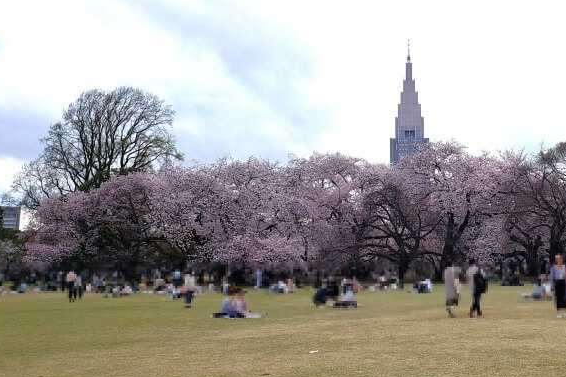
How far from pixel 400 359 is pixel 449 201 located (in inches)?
1515

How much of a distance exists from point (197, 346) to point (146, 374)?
2884 mm

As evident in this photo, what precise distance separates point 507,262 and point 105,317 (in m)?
37.7

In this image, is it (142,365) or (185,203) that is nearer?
(142,365)

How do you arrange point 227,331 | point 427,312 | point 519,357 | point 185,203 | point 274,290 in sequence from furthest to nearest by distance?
point 185,203 → point 274,290 → point 427,312 → point 227,331 → point 519,357

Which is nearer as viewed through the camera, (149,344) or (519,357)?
(519,357)

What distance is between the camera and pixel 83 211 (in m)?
48.5

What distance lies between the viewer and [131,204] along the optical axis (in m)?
48.9

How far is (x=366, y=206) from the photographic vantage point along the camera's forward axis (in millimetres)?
46800

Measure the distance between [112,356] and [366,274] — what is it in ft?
117

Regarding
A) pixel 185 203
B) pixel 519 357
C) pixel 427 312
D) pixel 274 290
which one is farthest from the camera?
pixel 185 203

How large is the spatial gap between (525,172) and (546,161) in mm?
1732

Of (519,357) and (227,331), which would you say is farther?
(227,331)

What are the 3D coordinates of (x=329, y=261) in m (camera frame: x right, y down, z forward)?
(3.49, 5.47, 44.92)

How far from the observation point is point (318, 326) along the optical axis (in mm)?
14456

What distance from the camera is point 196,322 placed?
16.4 meters

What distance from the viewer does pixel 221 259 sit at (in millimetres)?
42194

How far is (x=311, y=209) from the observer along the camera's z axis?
151 feet

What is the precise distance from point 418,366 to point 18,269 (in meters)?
50.2

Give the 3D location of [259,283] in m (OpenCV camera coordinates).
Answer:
(-1.43, 5.81, 36.75)

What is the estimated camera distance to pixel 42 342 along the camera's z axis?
12.9m

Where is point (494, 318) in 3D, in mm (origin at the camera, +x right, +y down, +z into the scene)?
(5349, 3288, 15115)

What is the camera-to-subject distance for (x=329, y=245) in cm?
4633
